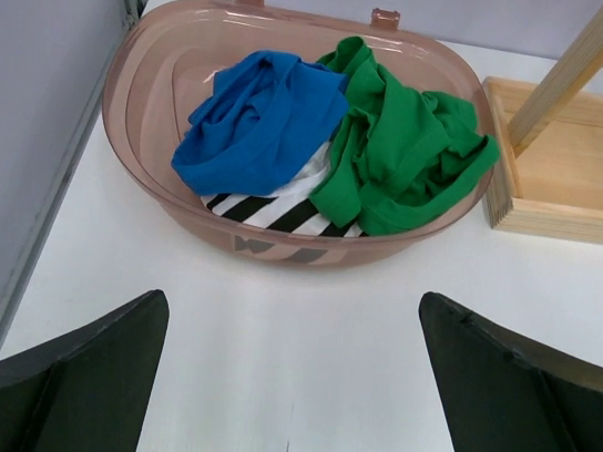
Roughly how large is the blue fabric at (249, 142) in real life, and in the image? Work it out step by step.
Physical size: about 16.3 cm
Endpoints: (218, 193), (301, 60)
Size in pixels = sqrt((301 - 218)^2 + (193 - 60)^2) = 157 px
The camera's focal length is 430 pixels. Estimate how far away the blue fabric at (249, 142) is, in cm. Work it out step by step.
Distance = focal length * physical size / size in pixels = 430 * 16.3 / 157 = 44.6 cm
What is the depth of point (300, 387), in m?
0.426
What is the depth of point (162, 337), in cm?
14.0
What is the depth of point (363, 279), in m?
0.493
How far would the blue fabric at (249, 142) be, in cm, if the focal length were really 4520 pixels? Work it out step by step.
Distance = focal length * physical size / size in pixels = 4520 * 16.3 / 157 = 469.3 cm
